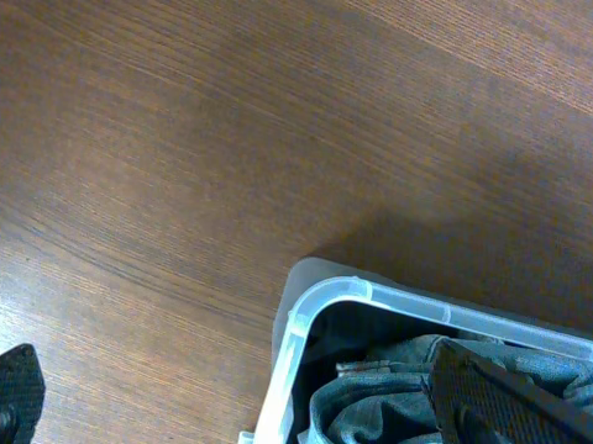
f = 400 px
Input: Before grasping the blue garment at (x=371, y=406), what lateral and vertical alignment move is needed?
Output: right by 70 millimeters; down by 107 millimeters
Input: How far in front of the end effector tip, along its axis, is the blue garment at (x=371, y=406)?
Output: approx. 76 millimeters
